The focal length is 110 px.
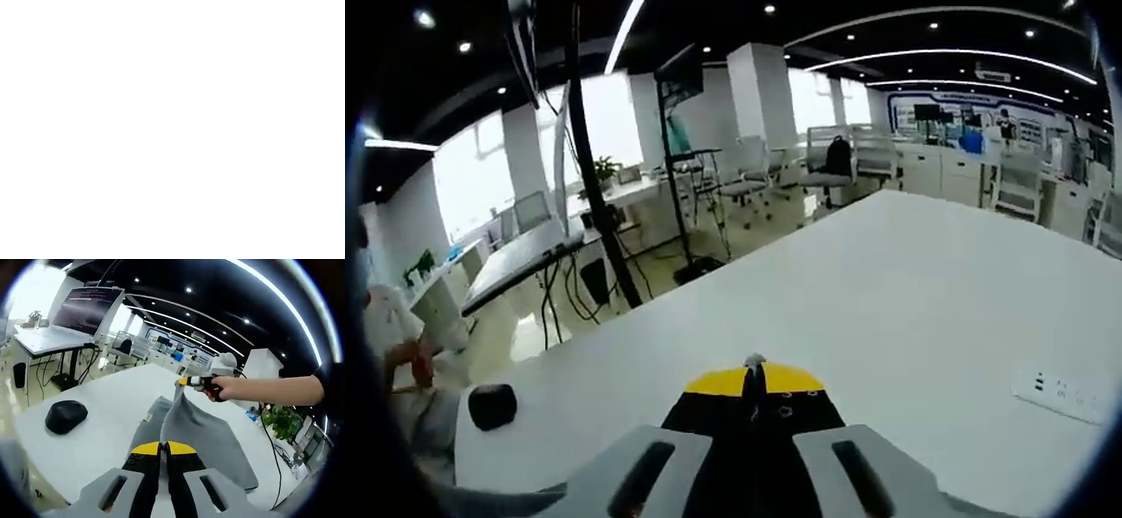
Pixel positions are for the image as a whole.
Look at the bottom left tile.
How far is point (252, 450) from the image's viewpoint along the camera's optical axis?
0.342 metres

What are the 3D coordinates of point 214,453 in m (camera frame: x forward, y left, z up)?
(0.261, -0.126, -0.176)

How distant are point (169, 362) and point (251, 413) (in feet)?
7.290

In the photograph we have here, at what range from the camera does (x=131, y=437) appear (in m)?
0.214

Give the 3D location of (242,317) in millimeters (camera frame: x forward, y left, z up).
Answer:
(2286, -2167, 2108)

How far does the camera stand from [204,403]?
2.123 ft

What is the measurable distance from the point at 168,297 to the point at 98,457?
4.421 meters

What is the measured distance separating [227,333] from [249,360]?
4.933 ft

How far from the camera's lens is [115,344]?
2.472 metres

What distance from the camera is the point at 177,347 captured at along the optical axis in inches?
222.23

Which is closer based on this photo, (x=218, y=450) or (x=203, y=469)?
(x=203, y=469)

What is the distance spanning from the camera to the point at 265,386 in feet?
0.575

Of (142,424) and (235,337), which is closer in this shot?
(142,424)

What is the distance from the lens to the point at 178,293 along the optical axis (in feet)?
8.547

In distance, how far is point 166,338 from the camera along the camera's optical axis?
5.563 meters

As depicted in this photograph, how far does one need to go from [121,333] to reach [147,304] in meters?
3.059

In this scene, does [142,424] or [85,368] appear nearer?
[142,424]

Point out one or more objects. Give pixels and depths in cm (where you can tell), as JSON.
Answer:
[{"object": "potted plant", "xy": [277, 420]}, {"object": "dark ceiling", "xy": [226, 291]}, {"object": "laptop", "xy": [70, 321]}, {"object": "white table", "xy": [102, 410], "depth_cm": 24.2}, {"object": "mouse", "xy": [66, 416]}]
